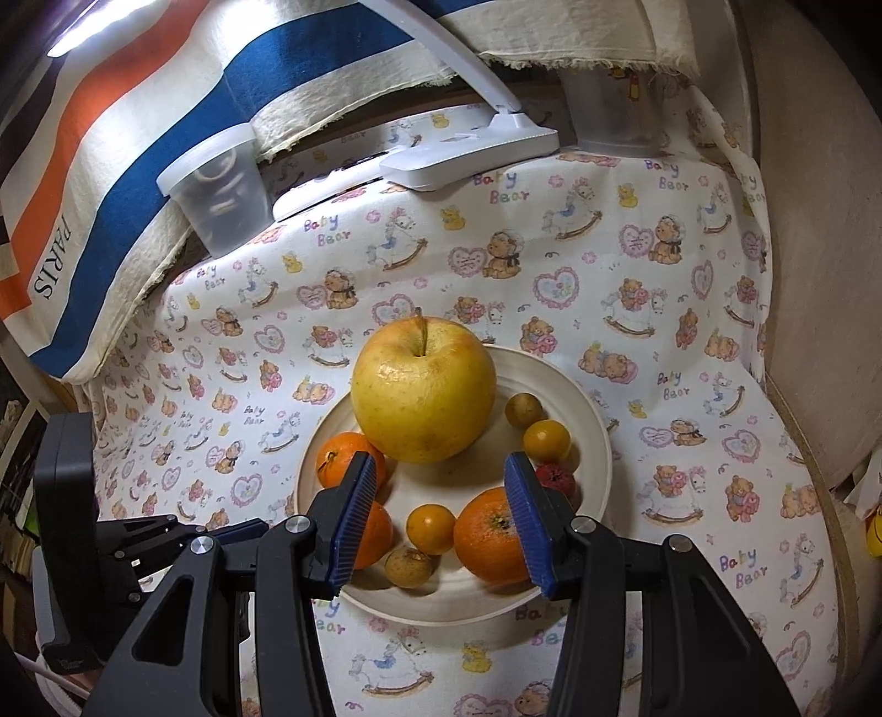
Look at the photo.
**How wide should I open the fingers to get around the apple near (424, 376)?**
81 mm

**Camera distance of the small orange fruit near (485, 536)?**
137 mm

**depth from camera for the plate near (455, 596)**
147 mm

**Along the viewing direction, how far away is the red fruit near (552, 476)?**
167 mm

